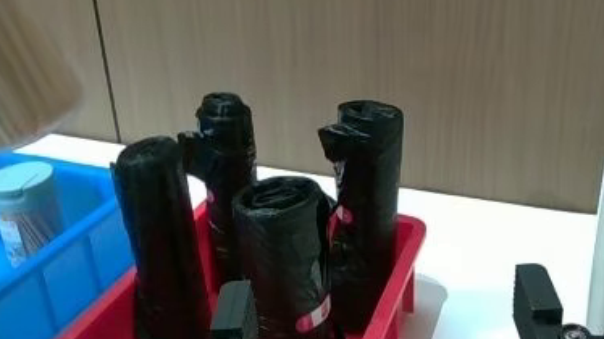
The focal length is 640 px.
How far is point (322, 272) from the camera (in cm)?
34.3
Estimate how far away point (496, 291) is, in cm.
50.9
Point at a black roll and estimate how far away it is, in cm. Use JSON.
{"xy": [364, 141], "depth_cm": 41.8}
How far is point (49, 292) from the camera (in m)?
0.446
